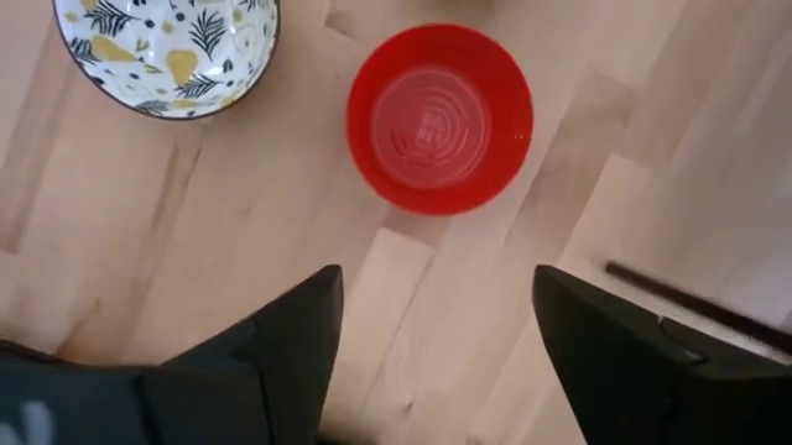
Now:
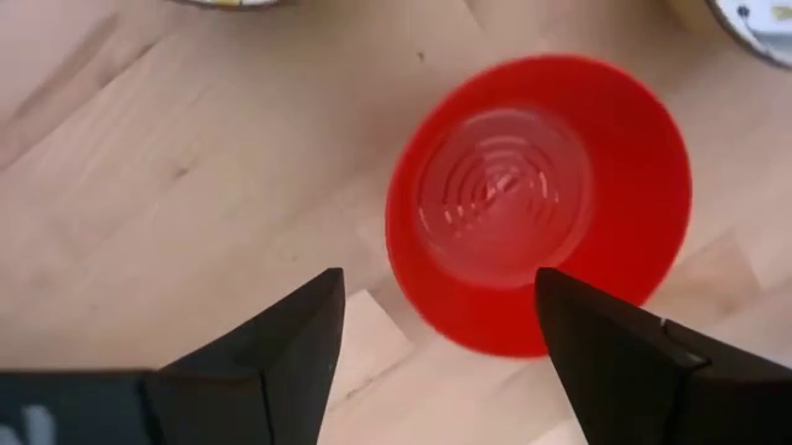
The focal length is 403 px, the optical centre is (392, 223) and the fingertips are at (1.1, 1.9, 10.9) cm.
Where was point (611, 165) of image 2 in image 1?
[472, 73]
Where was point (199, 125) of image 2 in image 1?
[243, 180]
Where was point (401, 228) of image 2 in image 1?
[382, 179]
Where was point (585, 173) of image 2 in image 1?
[465, 87]
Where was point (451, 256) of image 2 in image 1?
[421, 179]
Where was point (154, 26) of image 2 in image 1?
[195, 141]
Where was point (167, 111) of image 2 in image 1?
[224, 183]
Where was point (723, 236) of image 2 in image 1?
[589, 70]
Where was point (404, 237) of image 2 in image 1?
[387, 183]
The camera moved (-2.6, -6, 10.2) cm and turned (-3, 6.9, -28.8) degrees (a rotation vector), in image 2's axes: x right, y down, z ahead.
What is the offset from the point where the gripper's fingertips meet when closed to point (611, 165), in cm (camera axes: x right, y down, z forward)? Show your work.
In image 1: (472, 73)
Lens distortion: small
With the camera's turn undone = (472, 73) rotated by (3, -6.9, 28.8) degrees = (492, 99)
Disparity in x = 492 − 611 = -119 px
Pixels from centre = 492 − 392 = 100 px
Depth = (focal length × move right − pixels from centre × move ahead) ÷ disparity = (403 × (-2.6) − 100 × 10.2) ÷ (-119) = (-1047.8 − 1020) ÷ (-119) = -2067.8 ÷ (-119) = 17.4 cm
Right of the camera = (x − centre x) × depth ÷ focal length = (611 − 392) × 17.4 ÷ 403 = 9.5 cm
Down from the camera = (y − centre y) × depth ÷ focal length = (165 − 223) × 17.4 ÷ 403 = -2.5 cm
From the fingertips = (right, down, depth) − fingertips = (9.5, -2.5, 17.4) − (1.1, 1.9, 10.9) = (8.4, -4.4, 6.5) cm
Between the fingers? no
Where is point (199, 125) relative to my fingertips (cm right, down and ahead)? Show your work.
In image 1: (243, 180)
Lens distortion: small
With the camera's turn undone = (243, 180) rotated by (3, -6.9, 28.8) degrees = (233, 74)
Disparity in y = 74 − 125 = -51 px
Pixels from centre = 74 − 223 = -149 px
Depth = (focal length × move down − pixels from centre × move ahead) ÷ disparity = (403 × (-6) − (-149) × 10.2) ÷ (-51) = (-2418 − (-1519.8)) ÷ (-51) = -898.2 ÷ (-51) = 17.6 cm
Right of the camera = (x − centre x) × depth ÷ focal length = (199 − 392) × 17.6 ÷ 403 = -8.4 cm
Down from the camera = (y − centre y) × depth ÷ focal length = (125 − 223) × 17.6 ÷ 403 = -4.3 cm
From the fingertips = (right, down, depth) − fingertips = (-8.4, -4.3, 17.6) − (1.1, 1.9, 10.9) = (-9.5, -6.2, 6.7) cm
Between the fingers? no
